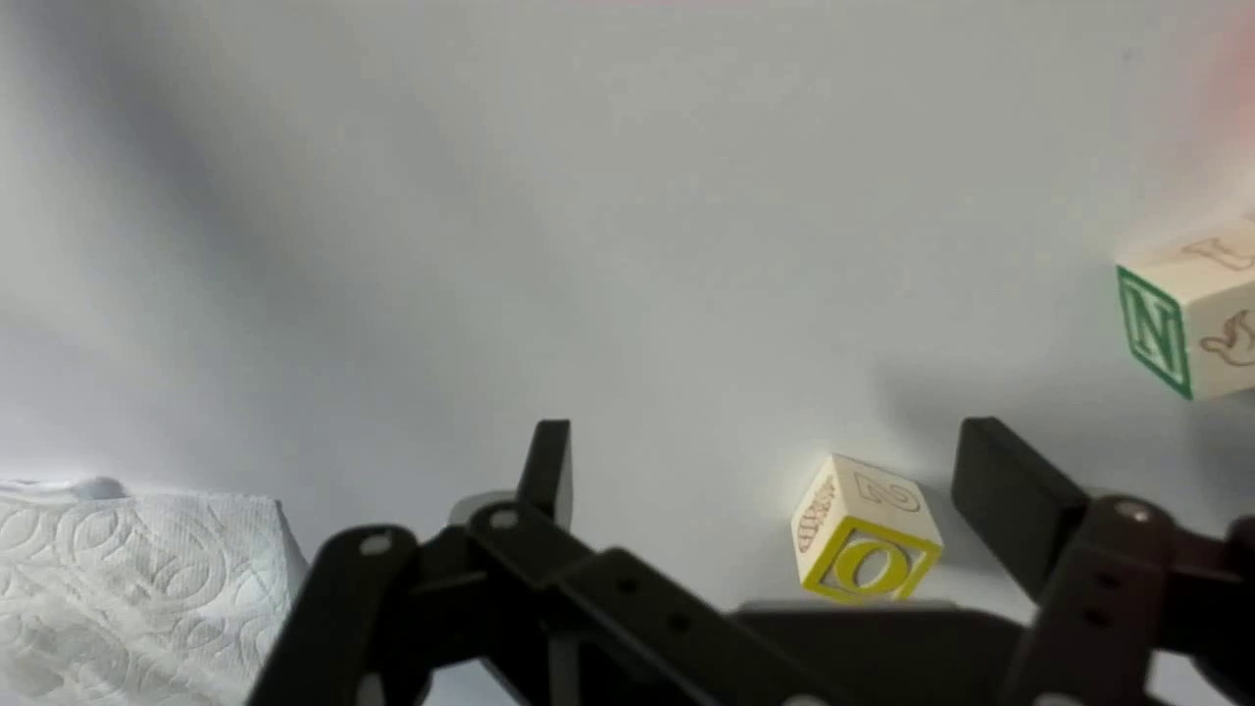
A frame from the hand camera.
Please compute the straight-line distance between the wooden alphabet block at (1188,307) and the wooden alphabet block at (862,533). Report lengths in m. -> 0.092
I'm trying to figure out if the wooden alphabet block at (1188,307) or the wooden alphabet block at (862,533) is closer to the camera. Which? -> wooden alphabet block at (1188,307)
